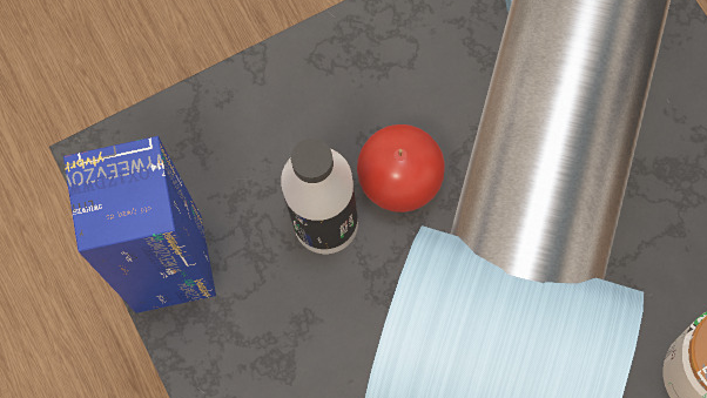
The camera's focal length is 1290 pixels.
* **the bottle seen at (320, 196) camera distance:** 0.955 m
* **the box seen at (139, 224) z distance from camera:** 0.887 m
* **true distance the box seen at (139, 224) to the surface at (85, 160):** 0.062 m
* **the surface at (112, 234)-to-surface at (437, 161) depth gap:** 0.157 m
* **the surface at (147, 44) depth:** 2.027 m
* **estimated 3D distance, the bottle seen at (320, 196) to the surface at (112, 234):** 0.159 m
